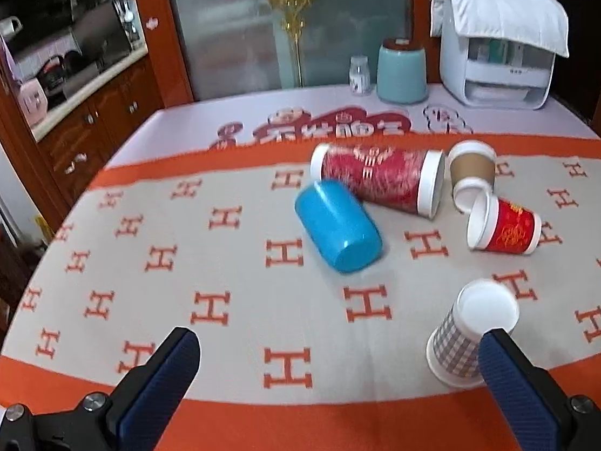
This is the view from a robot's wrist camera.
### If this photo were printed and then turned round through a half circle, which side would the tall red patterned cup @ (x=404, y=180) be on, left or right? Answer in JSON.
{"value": "left"}

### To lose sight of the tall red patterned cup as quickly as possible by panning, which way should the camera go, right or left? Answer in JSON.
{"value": "left"}

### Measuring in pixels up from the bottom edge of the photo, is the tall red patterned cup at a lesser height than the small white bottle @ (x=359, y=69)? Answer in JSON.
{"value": "yes"}

